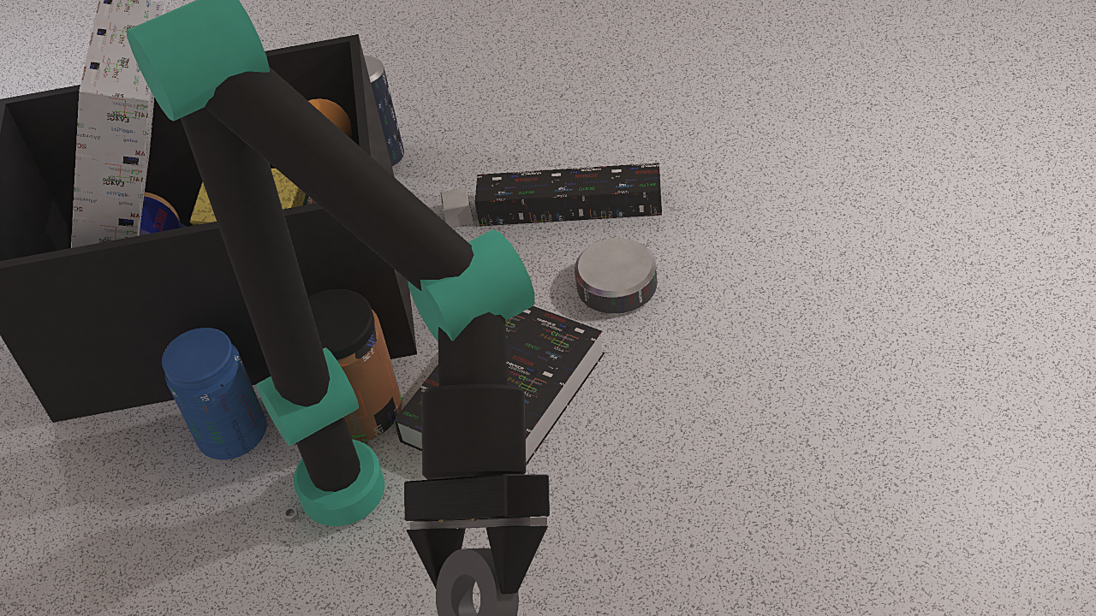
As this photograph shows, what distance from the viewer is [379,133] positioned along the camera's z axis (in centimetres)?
149.5

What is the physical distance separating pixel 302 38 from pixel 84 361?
632 mm

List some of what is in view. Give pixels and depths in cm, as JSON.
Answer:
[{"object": "block", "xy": [456, 207], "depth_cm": 154.2}, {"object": "can", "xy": [616, 275], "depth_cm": 143.7}]

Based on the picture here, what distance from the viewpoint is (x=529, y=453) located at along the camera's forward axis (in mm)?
1332

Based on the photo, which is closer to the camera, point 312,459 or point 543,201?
point 312,459

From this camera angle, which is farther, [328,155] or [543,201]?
[543,201]

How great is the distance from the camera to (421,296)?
97.0 cm

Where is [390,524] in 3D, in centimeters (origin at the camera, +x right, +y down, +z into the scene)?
(-14.7, 20.3, 130.1)

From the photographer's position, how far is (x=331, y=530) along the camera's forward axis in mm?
1304

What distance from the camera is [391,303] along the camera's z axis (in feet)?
4.531

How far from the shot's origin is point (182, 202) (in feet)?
5.154

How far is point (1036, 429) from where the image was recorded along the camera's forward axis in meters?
1.295

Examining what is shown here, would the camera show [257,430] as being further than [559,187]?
No

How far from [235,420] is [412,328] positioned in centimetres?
21.1

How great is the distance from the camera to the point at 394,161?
5.365 feet

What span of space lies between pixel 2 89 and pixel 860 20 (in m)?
1.114

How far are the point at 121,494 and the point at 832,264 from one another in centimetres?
75.7

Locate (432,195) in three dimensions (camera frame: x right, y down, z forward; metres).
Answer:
(-0.132, -0.129, 1.603)
